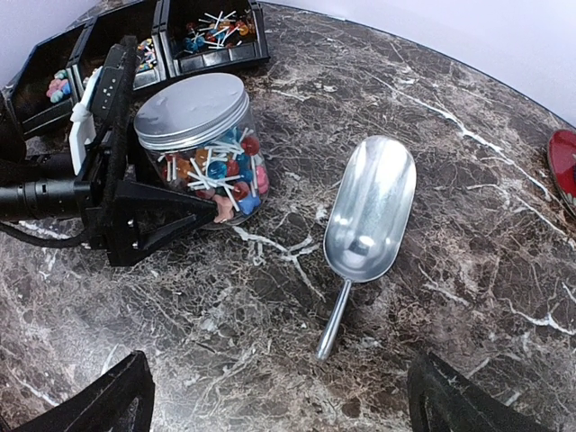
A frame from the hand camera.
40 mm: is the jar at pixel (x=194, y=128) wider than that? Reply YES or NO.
YES
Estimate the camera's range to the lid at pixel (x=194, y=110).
It's 19.7 cm away.
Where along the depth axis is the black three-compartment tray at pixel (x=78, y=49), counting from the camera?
It's roughly 30.5 cm from the lens.
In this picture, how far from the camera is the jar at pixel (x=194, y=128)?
It's about 18.8 cm away.
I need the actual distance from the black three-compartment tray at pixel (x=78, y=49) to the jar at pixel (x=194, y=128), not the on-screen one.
Roughly 28.9 cm.
